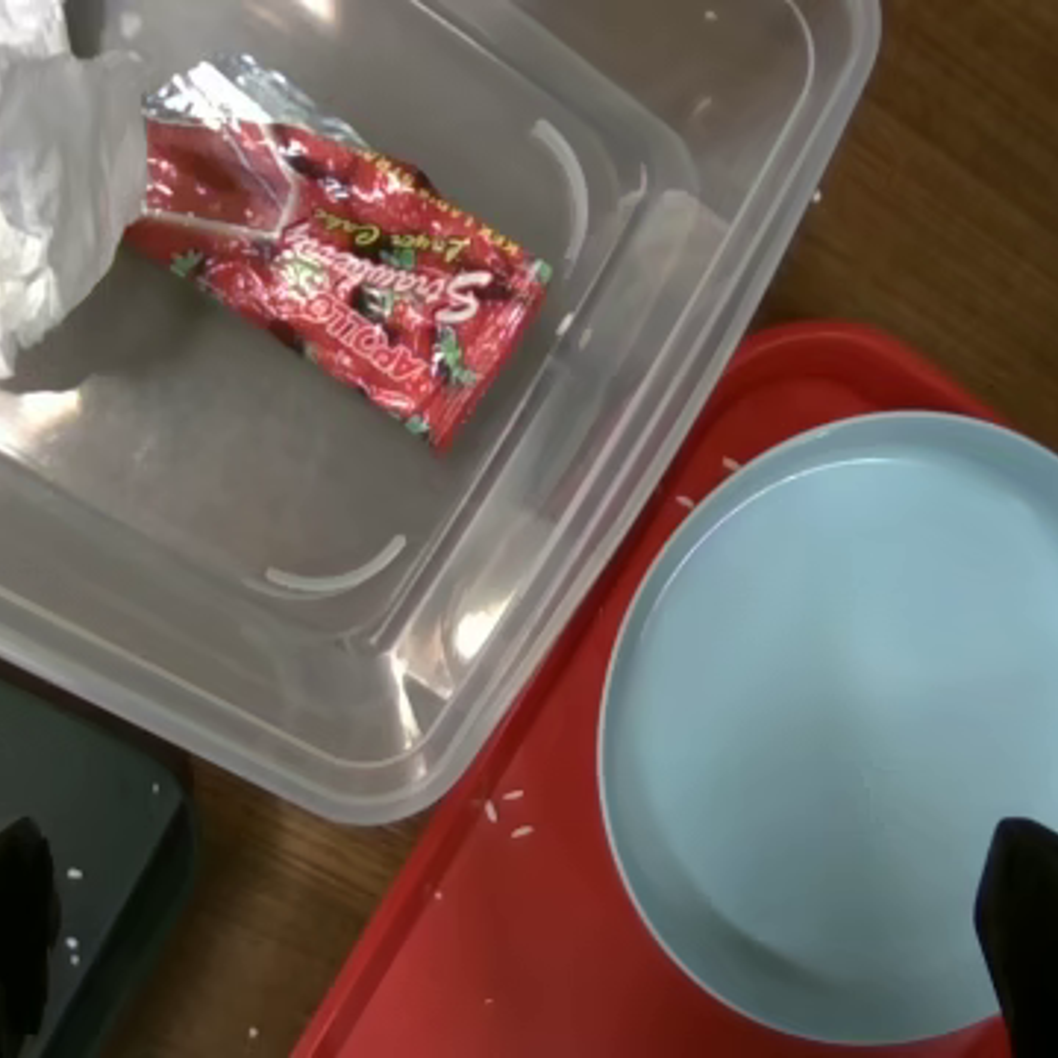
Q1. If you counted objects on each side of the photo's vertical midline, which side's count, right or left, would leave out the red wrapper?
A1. right

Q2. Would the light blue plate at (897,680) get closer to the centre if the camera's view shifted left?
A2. no

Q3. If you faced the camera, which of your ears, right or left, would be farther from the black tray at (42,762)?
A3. left

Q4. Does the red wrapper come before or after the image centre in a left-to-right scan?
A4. before

